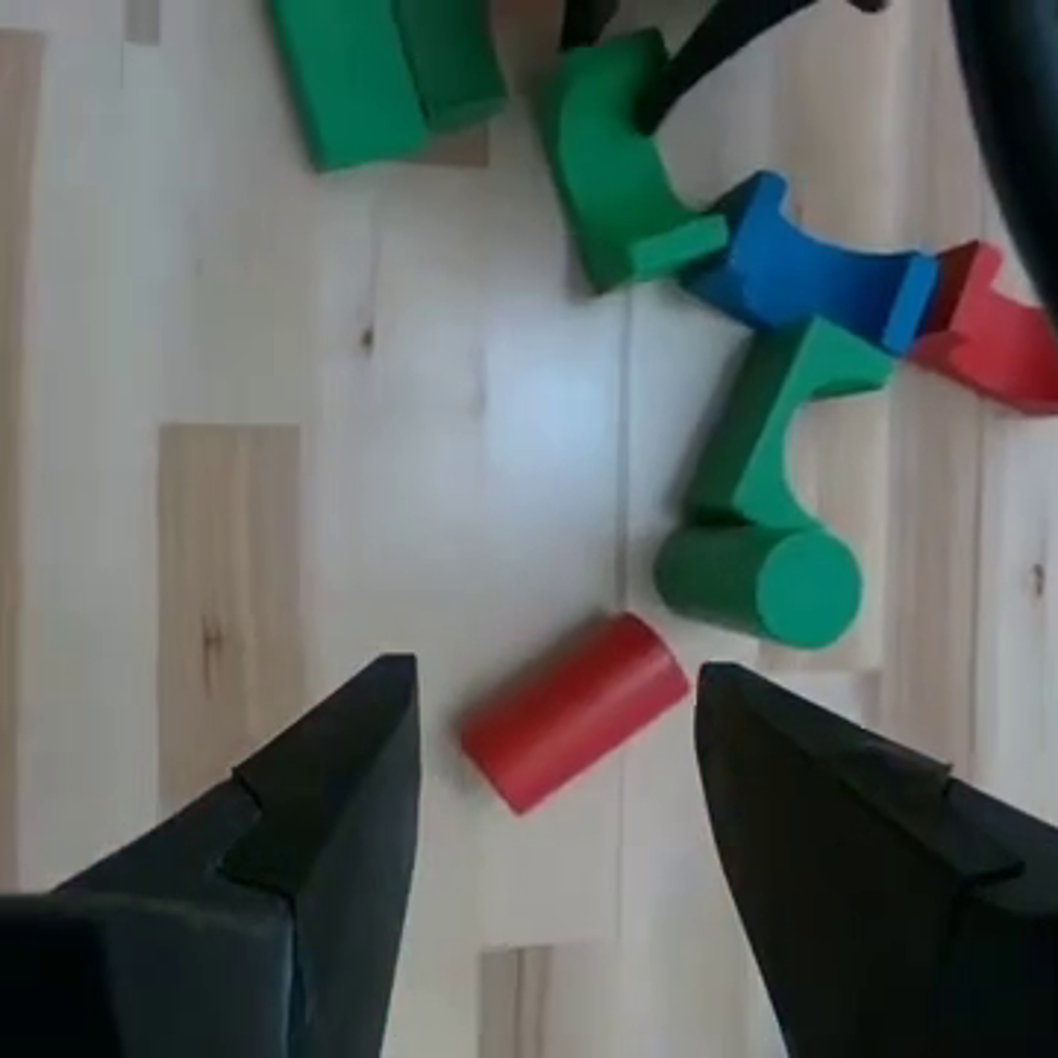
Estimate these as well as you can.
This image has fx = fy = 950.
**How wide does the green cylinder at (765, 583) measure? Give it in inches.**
1.1 inches

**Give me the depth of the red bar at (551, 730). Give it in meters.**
0.253 meters

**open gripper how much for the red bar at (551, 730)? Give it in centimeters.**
2.7 centimeters

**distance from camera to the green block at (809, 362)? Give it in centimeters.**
26.2 centimeters

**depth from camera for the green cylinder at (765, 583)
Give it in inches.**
9.0 inches

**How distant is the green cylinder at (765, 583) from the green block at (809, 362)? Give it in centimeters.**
7.2 centimeters

